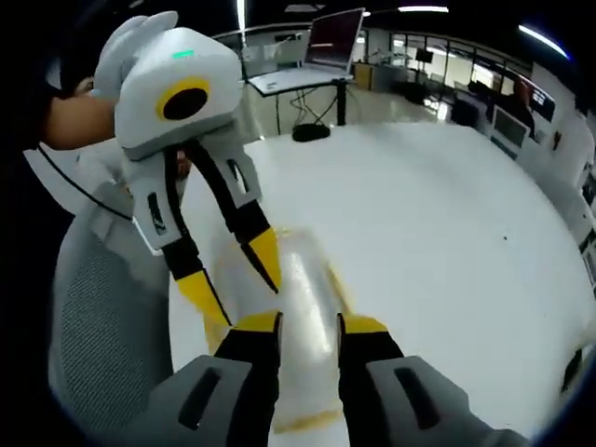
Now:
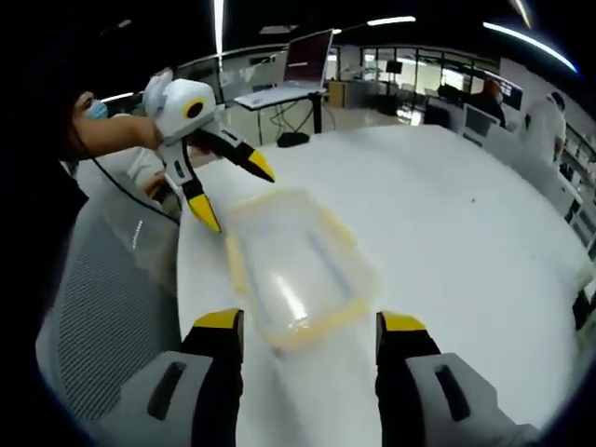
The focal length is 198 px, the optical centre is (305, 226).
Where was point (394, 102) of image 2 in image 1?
[422, 92]
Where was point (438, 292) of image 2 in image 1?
[442, 360]
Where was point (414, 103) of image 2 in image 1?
[442, 95]
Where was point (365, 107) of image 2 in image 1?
[392, 93]
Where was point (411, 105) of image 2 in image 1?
[439, 96]
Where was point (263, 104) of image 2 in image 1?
[278, 90]
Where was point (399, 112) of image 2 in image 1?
[426, 101]
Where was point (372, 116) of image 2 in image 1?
[398, 103]
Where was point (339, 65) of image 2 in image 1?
[367, 48]
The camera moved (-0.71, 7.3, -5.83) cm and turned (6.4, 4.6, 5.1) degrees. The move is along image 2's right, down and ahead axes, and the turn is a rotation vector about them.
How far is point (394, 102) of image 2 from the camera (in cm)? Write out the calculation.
Match in image 1: (422, 92)
Lens distortion: too large to triangulate
Estimated depth ≈ 376.7 cm
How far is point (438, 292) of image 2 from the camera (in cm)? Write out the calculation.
Match in image 1: (442, 360)
Lens distortion: too large to triangulate
Estimated depth ≈ 20.0 cm
